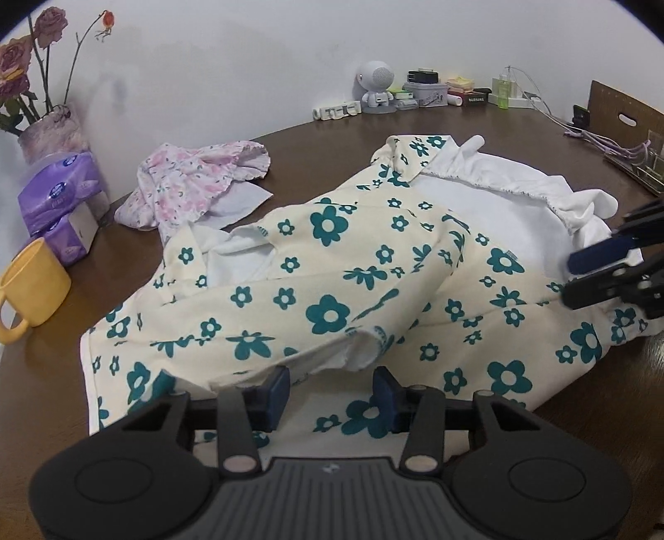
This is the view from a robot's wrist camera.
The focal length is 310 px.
Give me the range from the camera to pixel (390, 354). I need it in inches.
Close to 7.3 in.

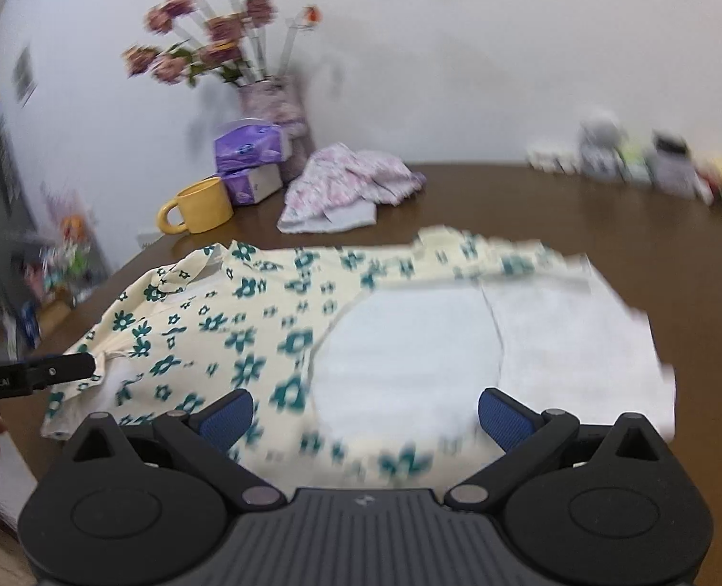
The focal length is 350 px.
Give me the range from the camera to pixel (307, 333). I need it in inches.
Close to 11.9 in.

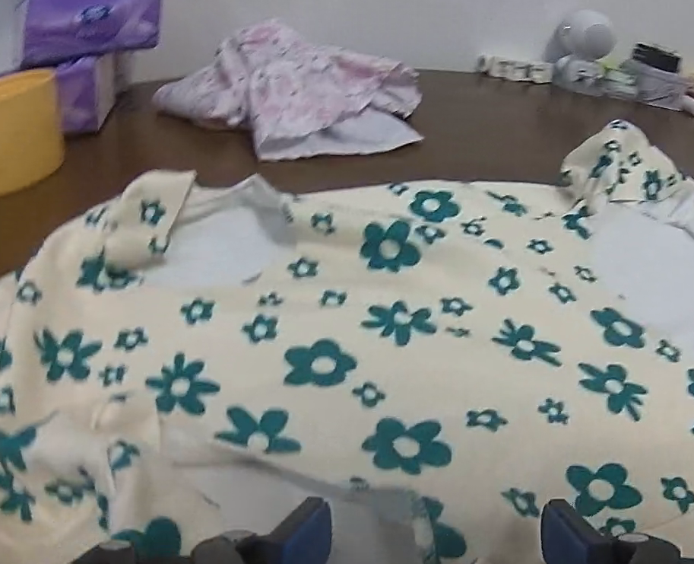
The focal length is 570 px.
Give me the range from the camera to pixel (350, 426). I need it in inches.
Close to 7.6 in.

